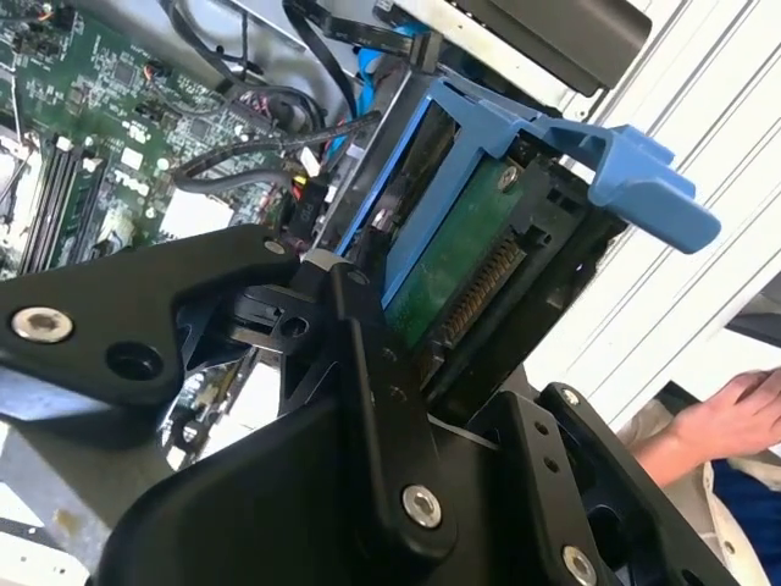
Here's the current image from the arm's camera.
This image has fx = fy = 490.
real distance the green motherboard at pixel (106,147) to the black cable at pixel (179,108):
2.6 in
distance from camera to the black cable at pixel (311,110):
13.6 in
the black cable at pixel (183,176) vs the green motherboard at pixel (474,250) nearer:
the green motherboard
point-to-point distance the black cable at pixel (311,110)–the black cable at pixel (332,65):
3.9 in
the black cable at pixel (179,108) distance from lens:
13.3 in
